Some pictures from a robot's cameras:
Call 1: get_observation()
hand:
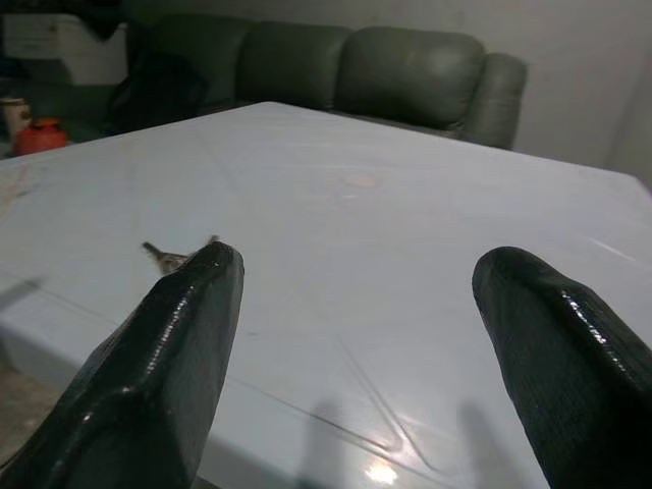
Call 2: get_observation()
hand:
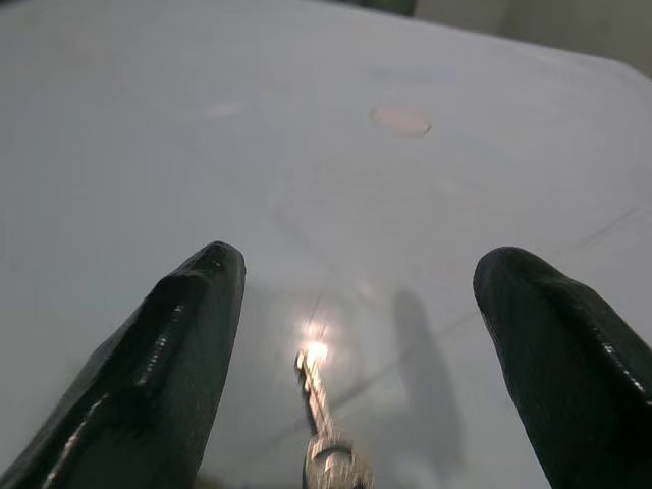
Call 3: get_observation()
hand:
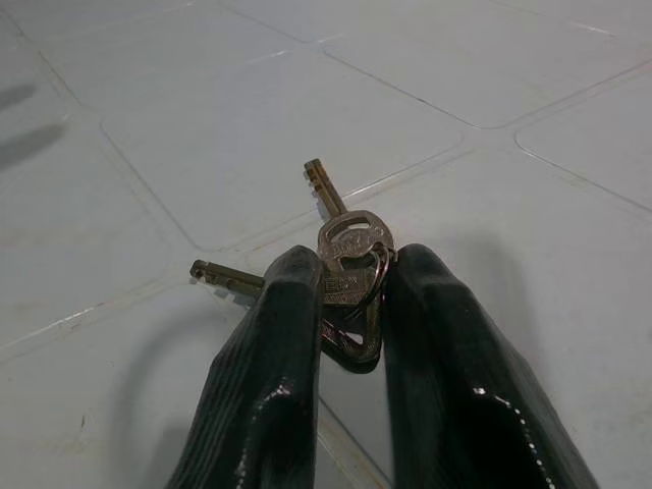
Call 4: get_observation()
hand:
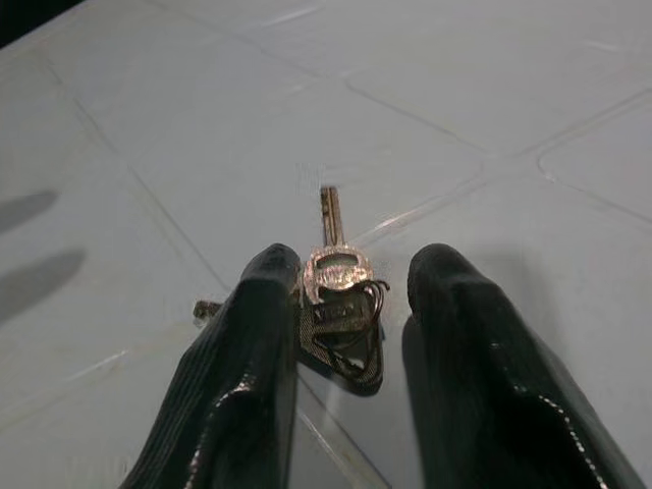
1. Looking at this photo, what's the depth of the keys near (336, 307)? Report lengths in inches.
4.2
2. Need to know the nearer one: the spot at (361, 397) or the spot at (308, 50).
spot at (361, 397)
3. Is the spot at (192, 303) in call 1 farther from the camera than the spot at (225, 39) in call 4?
no
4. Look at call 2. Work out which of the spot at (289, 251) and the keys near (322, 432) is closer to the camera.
keys near (322, 432)
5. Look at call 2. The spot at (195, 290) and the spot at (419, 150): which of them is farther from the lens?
spot at (419, 150)
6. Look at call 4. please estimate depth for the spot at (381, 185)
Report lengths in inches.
5.6
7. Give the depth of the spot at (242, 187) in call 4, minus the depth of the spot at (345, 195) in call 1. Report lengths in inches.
-12.9
